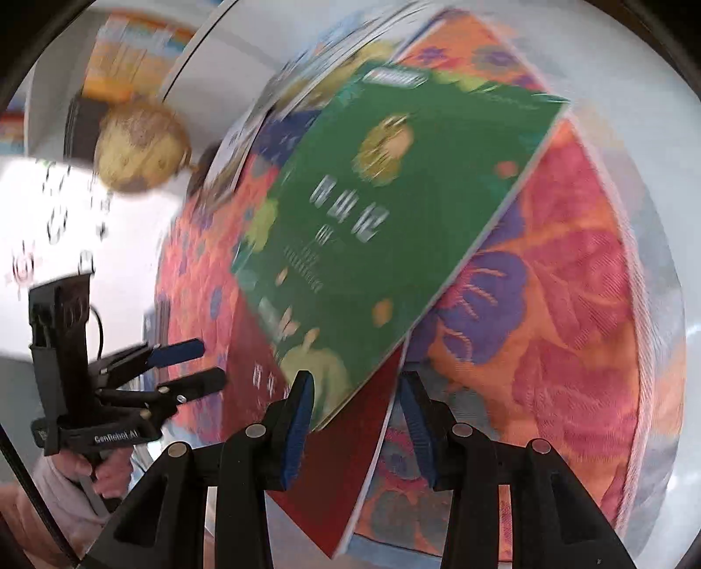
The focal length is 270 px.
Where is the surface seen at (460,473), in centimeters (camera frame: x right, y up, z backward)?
(3.1, -4.8, -6.4)

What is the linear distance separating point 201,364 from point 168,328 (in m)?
0.20

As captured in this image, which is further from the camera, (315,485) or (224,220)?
(224,220)

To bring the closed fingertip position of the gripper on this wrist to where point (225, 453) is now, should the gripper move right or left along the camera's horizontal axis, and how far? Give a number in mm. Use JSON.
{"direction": "left", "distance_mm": 38}

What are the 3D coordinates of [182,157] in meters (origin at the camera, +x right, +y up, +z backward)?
(-0.312, 0.277, -0.360)

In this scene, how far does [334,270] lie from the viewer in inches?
6.41

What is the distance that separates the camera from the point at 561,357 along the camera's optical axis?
8.9cm

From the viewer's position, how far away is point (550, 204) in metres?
0.10

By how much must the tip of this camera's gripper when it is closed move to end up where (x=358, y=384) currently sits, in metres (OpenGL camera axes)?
(0.001, -0.004, -0.013)

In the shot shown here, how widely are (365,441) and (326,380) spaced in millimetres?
43

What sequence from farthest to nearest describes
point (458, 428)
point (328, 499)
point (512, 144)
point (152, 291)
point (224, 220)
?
point (152, 291)
point (224, 220)
point (328, 499)
point (512, 144)
point (458, 428)

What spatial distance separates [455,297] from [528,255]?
42mm

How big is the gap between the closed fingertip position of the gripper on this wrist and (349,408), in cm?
2.9

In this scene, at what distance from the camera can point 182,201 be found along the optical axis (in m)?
0.57

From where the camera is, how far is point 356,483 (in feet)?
0.45

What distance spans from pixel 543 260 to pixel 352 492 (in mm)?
165

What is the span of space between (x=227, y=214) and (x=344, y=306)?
253 mm

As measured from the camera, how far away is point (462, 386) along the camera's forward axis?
11.7cm

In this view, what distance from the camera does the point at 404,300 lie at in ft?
0.43

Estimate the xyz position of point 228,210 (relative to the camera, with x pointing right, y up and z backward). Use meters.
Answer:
(-0.163, 0.129, -0.308)

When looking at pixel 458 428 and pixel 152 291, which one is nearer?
pixel 458 428

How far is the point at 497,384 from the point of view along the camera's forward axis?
0.11 metres

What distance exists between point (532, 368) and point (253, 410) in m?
0.21

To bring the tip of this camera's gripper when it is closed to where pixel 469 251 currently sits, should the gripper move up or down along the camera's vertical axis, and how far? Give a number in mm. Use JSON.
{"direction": "up", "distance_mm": 64}

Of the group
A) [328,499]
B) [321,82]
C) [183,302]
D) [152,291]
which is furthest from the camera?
[152,291]

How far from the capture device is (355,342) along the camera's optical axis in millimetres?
147

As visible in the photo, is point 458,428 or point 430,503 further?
point 430,503
